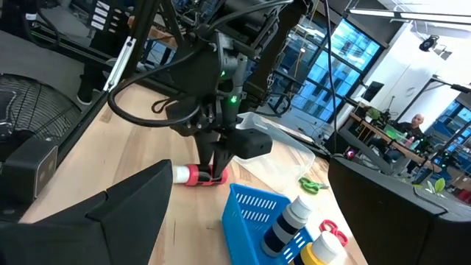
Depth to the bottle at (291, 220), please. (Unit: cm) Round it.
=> 31 cm.
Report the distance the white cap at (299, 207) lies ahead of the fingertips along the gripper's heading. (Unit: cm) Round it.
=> 16 cm.
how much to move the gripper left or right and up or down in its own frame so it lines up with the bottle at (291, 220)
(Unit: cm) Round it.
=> Right: 6 cm; down: 16 cm.
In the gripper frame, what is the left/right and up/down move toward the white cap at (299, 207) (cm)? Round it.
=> Right: 7 cm; down: 14 cm.
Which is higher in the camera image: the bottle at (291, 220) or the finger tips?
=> The finger tips.
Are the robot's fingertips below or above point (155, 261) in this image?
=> Above.
